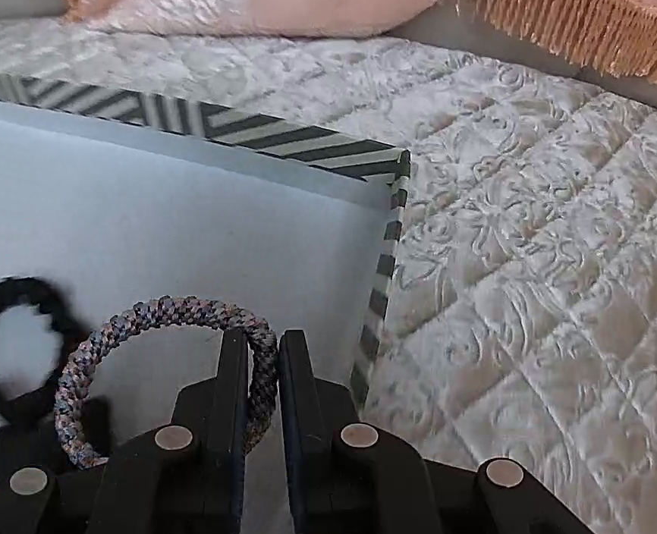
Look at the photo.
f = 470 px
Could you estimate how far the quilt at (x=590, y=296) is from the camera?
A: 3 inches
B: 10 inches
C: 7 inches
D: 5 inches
C
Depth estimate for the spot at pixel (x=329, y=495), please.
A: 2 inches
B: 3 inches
B
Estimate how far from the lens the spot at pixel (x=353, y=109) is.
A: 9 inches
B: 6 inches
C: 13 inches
A
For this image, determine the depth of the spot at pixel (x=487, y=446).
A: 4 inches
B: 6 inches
B
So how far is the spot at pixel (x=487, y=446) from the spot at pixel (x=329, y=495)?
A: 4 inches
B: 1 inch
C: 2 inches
A
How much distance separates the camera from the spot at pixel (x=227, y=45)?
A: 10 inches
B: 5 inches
A
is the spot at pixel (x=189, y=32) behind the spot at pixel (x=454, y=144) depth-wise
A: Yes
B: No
A
